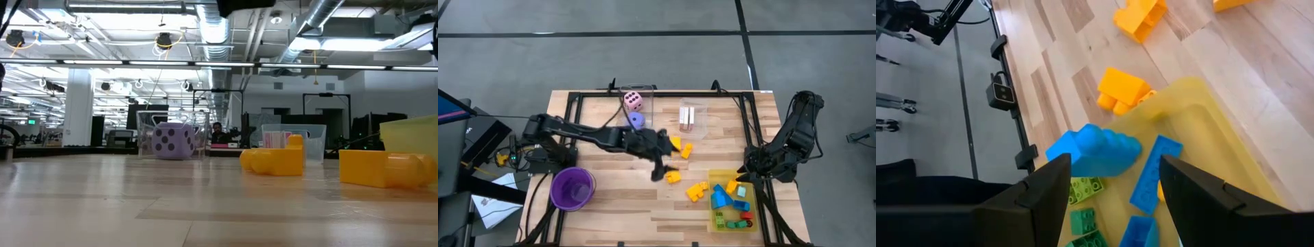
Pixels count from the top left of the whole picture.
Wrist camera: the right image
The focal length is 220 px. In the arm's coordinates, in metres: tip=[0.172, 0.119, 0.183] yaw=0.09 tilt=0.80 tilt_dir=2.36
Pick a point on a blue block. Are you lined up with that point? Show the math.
Blue block: at (1093, 149)
Going straight down, the gripper lands at: (1194, 171)
Gap right in the image ≈ -0.068 m
Gap up in the image ≈ 0.019 m
Image right, in the arm's axes = (cos(yaw), sin(yaw)) = (cos(0.09), sin(0.09)) = (0.996, 0.090)
Image up, in the arm's axes = (-sin(yaw), cos(yaw)) = (-0.090, 0.996)
Move = gap right × image right + gap up × image up = -0.068 × (0.996, 0.090) + 0.019 × (-0.090, 0.996) = (-0.069, 0.013) m
Goal = tip + move = (0.172, 0.119) + (-0.069, 0.013) = (0.103, 0.132) m
Length of the move = √((-0.069)² + 0.013²) = 0.070 m
Lined up (within 0.02 m)? 0.070 ≥ 0.02, so no
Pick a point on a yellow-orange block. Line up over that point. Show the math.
Yellow-orange block: at (1124, 87)
Going straight down, the gripper lands at: (1194, 171)
Gap right in the image ≈ -0.074 m
Gap up in the image ≈ 0.113 m
Image right, in the arm's axes = (cos(yaw), sin(yaw)) = (cos(0.09), sin(0.09)) = (0.996, 0.090)
Image up, in the arm's axes = (-sin(yaw), cos(yaw)) = (-0.090, 0.996)
Move = gap right × image right + gap up × image up = -0.074 × (0.996, 0.090) + 0.113 × (-0.090, 0.996) = (-0.084, 0.106) m
Goal = tip + move = (0.172, 0.119) + (-0.084, 0.106) = (0.088, 0.225) m
Length of the move = √((-0.084)² + 0.106²) = 0.135 m
Lined up before the move (within 0.02 m)? 0.135 ≥ 0.02, so no
